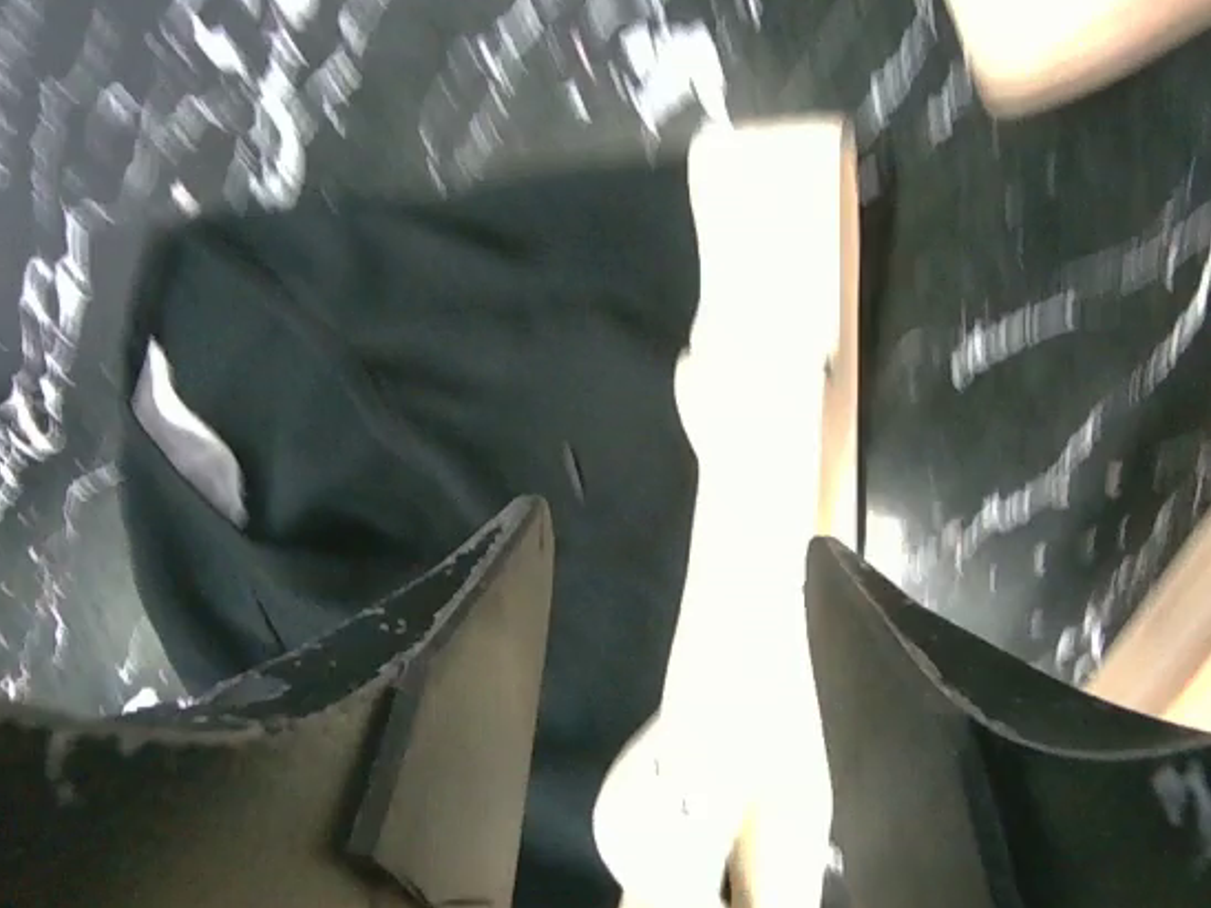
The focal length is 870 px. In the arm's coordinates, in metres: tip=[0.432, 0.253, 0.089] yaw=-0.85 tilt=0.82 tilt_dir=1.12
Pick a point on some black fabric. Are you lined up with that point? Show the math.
Black fabric: pixel (403, 370)
Spot straight below the gripper: (767, 494)
Gap right in the image ~ -0.113 m
Gap up in the image ~ 0.027 m
Image right, in the arm's axes = (cos(yaw), sin(yaw)) = (cos(-0.85), sin(-0.85)) = (0.660, -0.751)
Image up, in the arm's axes = (-sin(yaw), cos(yaw)) = (0.751, 0.660)
Move = gap right * image right + gap up * image up = -0.113 * (0.660, -0.751) + 0.027 * (0.751, 0.660) = (-0.054, 0.103) m
Goal = tip + move = (0.432, 0.253) + (-0.054, 0.103) = (0.378, 0.356) m
Distance to move = sqrt((-0.054)**2 + 0.103**2) = 0.116 m
Lined up (within 0.02 m)? 0.116 >= 0.02, so no
